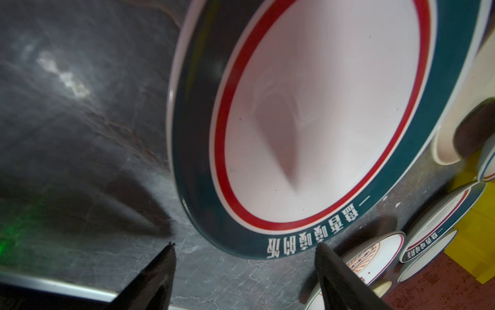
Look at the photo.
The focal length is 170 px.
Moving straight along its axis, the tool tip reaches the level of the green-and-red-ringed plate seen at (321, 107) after 31 mm.
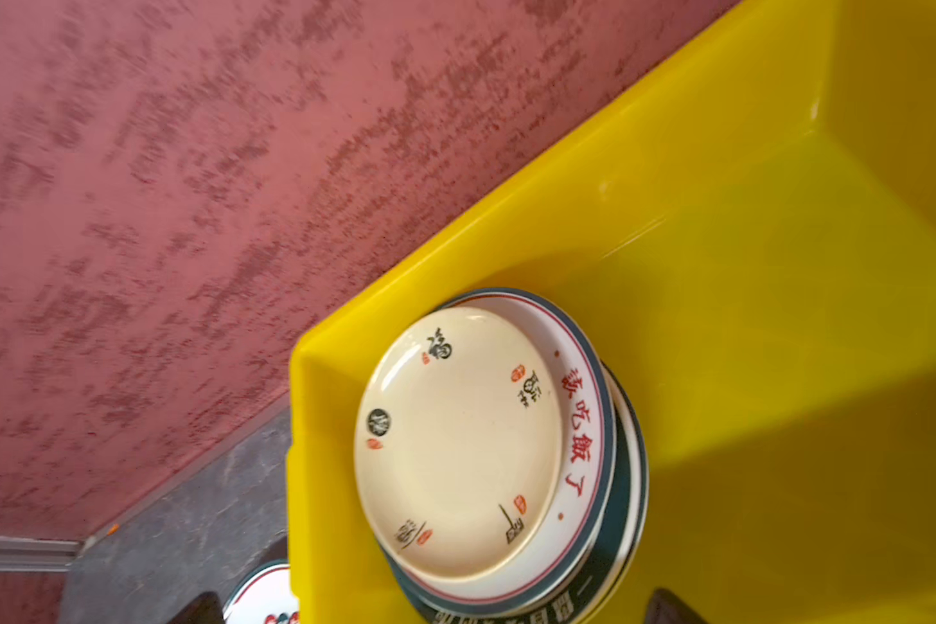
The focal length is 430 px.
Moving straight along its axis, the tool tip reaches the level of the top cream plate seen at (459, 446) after 149 mm.
